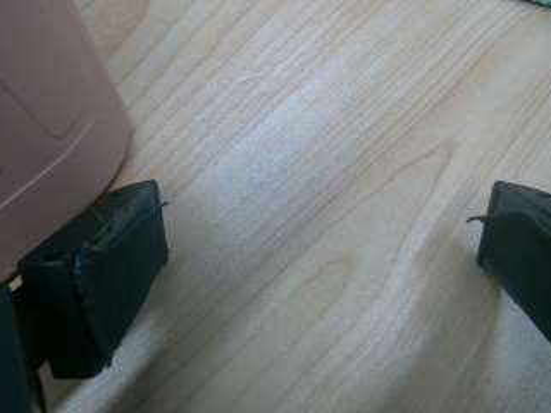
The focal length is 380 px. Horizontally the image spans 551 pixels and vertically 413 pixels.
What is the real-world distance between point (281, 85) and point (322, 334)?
0.260 feet

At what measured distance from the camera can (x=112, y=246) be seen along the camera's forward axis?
6.9 cm

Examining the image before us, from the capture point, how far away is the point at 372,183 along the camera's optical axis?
10.7cm

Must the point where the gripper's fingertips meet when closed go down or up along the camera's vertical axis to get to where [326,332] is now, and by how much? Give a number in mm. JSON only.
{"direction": "down", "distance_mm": 29}

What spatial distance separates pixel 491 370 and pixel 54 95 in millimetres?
114

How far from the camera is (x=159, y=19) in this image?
139 mm

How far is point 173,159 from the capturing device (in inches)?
4.48

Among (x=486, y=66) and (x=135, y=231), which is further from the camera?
(x=486, y=66)

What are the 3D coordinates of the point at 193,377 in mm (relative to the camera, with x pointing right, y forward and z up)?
(-19, 89, -40)

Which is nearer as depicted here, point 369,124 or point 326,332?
point 326,332

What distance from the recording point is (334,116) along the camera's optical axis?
0.386 feet

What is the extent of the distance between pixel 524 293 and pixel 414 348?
0.029 metres

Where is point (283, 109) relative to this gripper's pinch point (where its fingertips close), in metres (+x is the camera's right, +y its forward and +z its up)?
(-0.013, 0.009, 0.033)

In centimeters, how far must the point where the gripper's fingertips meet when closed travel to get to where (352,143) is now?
2.3

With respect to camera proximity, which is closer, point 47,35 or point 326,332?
point 47,35

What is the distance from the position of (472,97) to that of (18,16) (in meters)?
0.121

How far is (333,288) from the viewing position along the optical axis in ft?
0.314

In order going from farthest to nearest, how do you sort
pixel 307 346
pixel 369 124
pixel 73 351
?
1. pixel 369 124
2. pixel 307 346
3. pixel 73 351

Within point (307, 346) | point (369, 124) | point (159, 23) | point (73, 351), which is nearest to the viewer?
point (73, 351)

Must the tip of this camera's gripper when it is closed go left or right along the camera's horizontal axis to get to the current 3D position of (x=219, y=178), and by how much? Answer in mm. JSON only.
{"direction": "left", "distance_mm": 32}

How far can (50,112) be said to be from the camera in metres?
0.078

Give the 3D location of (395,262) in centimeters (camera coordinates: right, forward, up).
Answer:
(3.2, 9.8, -1.5)

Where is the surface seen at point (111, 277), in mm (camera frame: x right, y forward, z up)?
(-29, 68, -13)

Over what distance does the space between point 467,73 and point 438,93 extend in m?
0.015

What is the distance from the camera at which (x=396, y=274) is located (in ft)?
0.316

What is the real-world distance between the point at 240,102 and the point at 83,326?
3.24 inches

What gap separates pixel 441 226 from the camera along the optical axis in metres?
0.101
